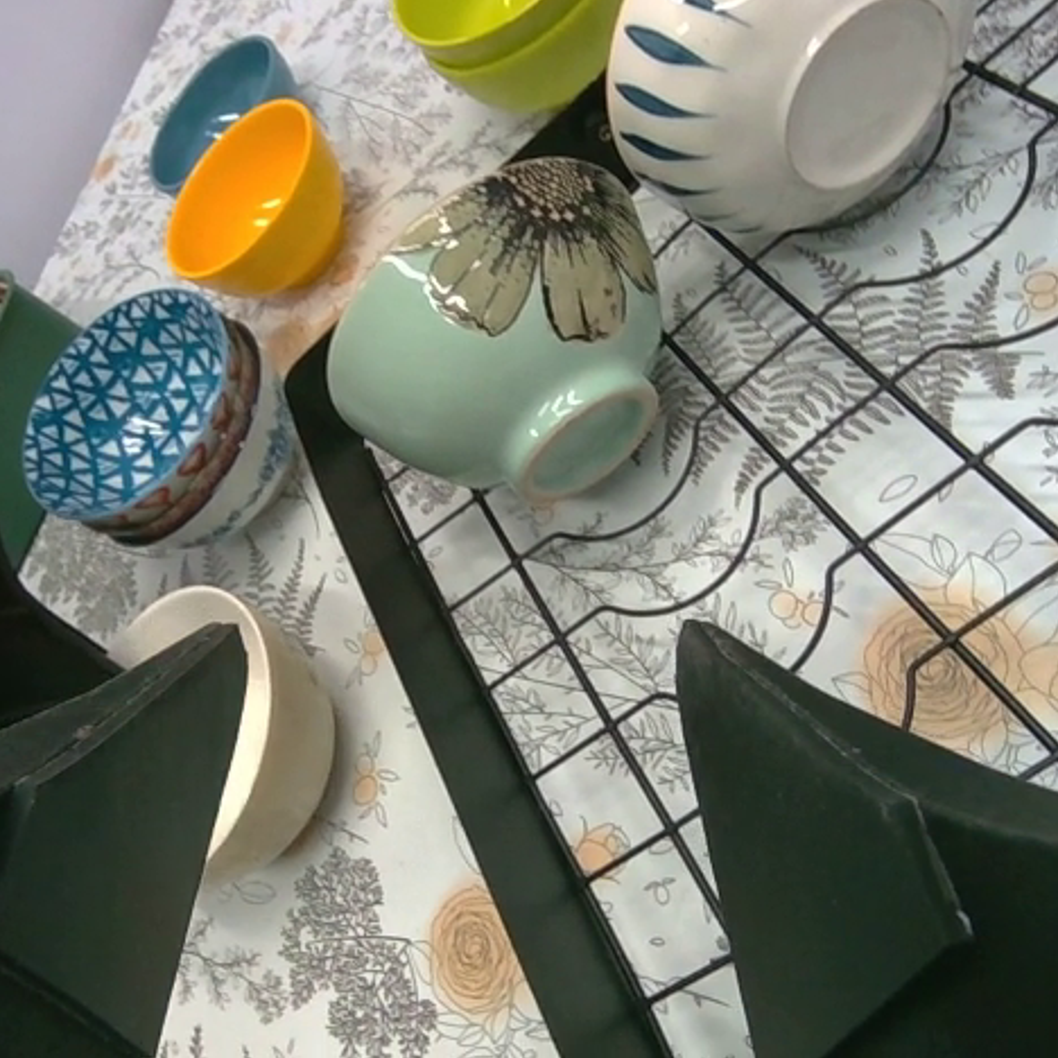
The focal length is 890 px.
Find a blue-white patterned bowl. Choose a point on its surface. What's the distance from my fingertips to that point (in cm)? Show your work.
Where the fingertips would meet: pixel (458, 644), depth ≈ 14.9 cm
Blue-white patterned bowl: pixel (769, 100), depth ≈ 24.3 cm
Forward = object depth - fingertip depth = 24.3 - 14.9 = 9.4 cm
Right of the fingertips ≈ 8.5 cm
Down from the fingertips ≈ -13.8 cm
Distance = √(forward² + right² + down²) = √(9.4² + 8.5² + (-13.8)²) = 18.7 cm
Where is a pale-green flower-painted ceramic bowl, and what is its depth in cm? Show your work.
Position in the image: (493, 349)
Edge pixels: (335, 330), (658, 330)
Size in pixels = 658 - 335 = 323 px
True size ≈ 9.9 cm
Distance from the camera = focal length · true size / size in pixels = 890 · 9.9 / 323 = 27.3 cm
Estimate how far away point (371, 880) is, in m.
0.332
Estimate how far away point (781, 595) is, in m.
0.280
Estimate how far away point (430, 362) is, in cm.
25.3
